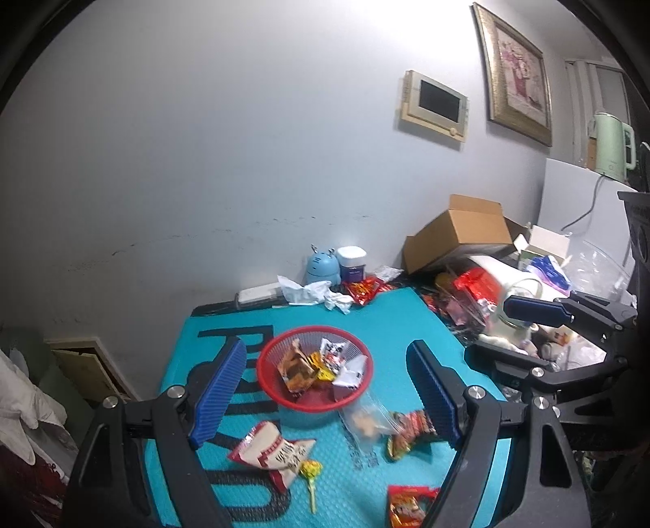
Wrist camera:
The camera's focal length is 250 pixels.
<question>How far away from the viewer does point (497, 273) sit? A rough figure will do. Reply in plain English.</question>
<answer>It's about 18 in away.</answer>
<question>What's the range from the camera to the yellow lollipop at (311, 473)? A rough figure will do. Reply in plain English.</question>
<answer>Depth: 9 in.</answer>
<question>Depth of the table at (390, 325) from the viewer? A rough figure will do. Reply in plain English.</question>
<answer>Close to 20 in.</answer>
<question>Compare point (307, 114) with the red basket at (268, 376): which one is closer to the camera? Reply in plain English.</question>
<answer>The closer one is the red basket at (268, 376).</answer>
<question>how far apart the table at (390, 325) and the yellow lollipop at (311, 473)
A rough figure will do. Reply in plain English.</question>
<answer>The distance is about 14 in.</answer>
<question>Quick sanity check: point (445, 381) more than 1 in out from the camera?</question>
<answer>yes</answer>
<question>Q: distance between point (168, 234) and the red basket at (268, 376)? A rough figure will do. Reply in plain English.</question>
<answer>Looks like 17 in.</answer>
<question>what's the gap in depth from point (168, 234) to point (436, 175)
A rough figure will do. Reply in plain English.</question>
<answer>4 in more distance.</answer>
